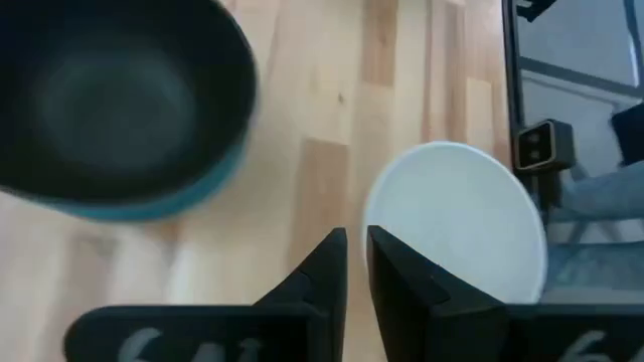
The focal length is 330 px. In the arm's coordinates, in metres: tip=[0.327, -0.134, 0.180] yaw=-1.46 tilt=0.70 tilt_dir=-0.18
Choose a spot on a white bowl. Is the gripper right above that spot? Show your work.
White bowl: at (463, 221)
Going straight down, the gripper lands at: (287, 270)
Offset right in the image ≈ 0.159 m
Offset up in the image ≈ 0.045 m
Image right, in the arm's axes = (cos(yaw), sin(yaw)) = (cos(-1.46), sin(-1.46)) = (0.111, -0.994)
Image up, in the arm's axes = (-sin(yaw), cos(yaw)) = (0.994, 0.111)
Move = offset right * image right + offset up * image up = 0.159 * (0.111, -0.994) + 0.045 * (0.994, 0.111) = (0.062, -0.153) m
Target = tip + move = (0.327, -0.134) + (0.062, -0.153) = (0.389, -0.287) m
Length of the move = sqrt(0.062^2 + (-0.153)^2) = 0.165 m
Lined up (within 0.02 m)? 0.165 >= 0.02, so no
